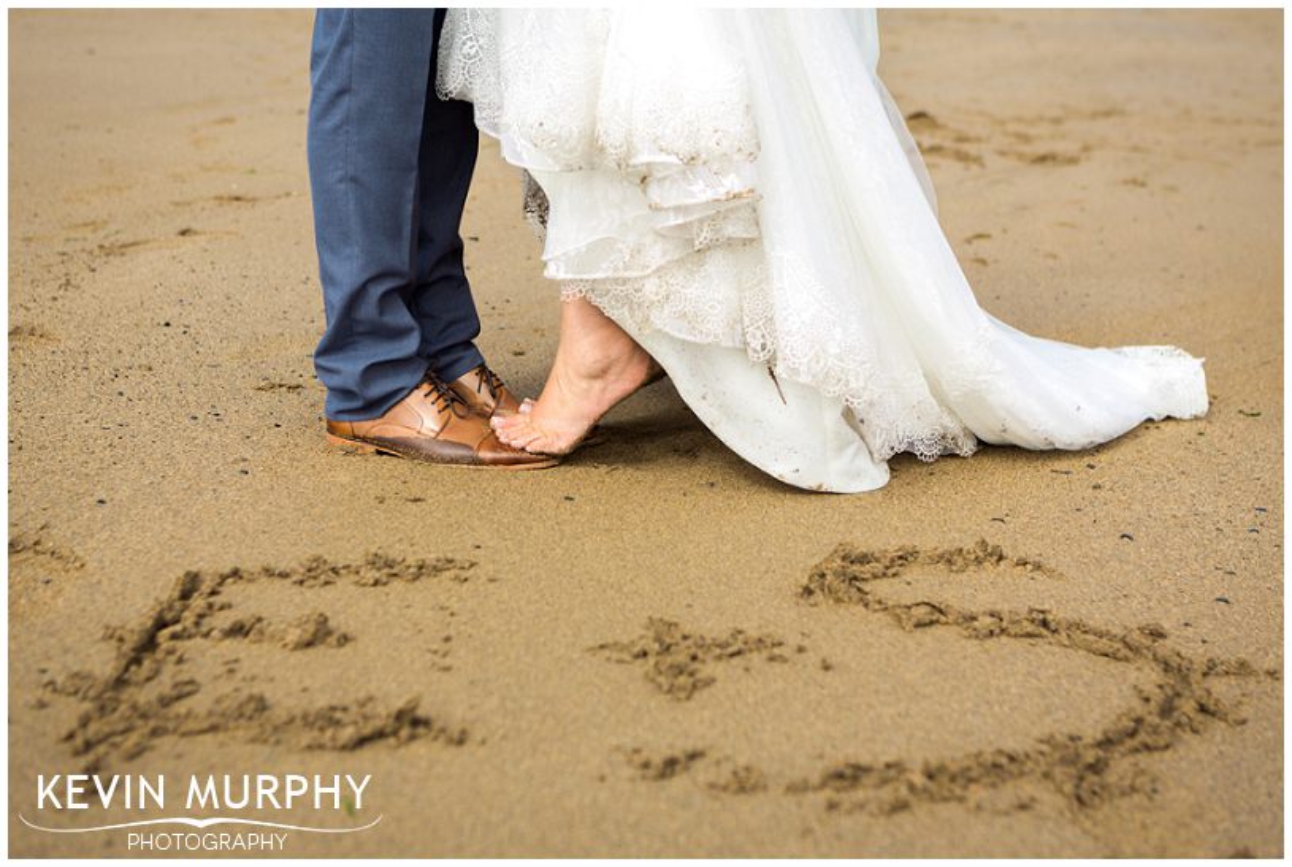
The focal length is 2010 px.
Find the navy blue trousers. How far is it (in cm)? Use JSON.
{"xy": [387, 210], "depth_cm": 247.2}
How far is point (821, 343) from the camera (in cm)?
243.1
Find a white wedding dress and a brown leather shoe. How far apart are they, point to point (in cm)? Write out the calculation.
White wedding dress: at (774, 238), depth ≈ 241.2 cm
Brown leather shoe: at (435, 433), depth ≈ 257.1 cm
Gap in the image plane ≈ 48.5 cm
Depth gap = 257.1 - 241.2 = 15.9 cm
Total distance = √(gap in the image plane² + depth gap²) = √(48.5² + 15.9²) = 51.0 cm
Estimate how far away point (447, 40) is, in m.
2.441
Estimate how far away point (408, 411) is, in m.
2.578
